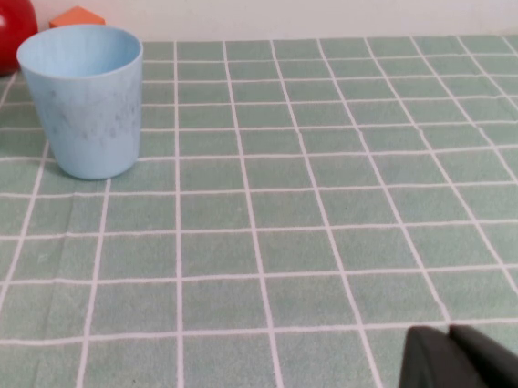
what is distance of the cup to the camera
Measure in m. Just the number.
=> 0.40
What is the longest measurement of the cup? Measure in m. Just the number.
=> 0.11
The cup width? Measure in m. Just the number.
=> 0.07
